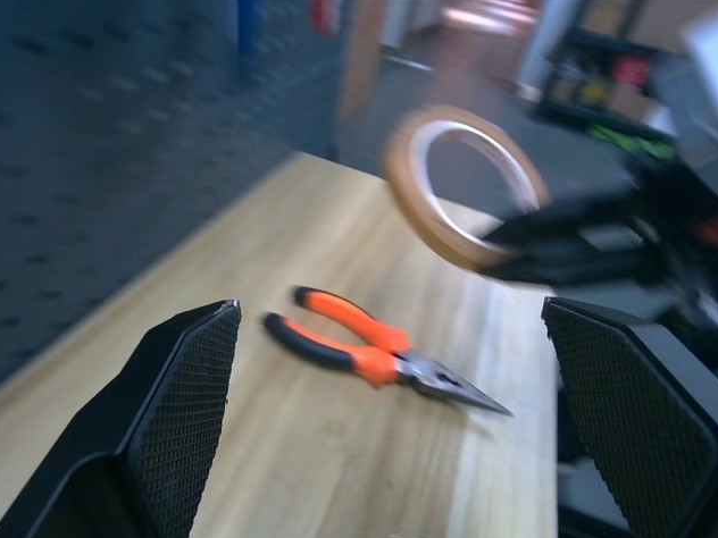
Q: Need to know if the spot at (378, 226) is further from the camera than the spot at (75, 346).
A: yes
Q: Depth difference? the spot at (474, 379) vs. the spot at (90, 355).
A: roughly 4 centimetres
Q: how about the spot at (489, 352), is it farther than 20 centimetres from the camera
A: yes
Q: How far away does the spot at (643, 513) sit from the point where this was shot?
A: roughly 7 centimetres
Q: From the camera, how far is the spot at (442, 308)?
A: roughly 34 centimetres
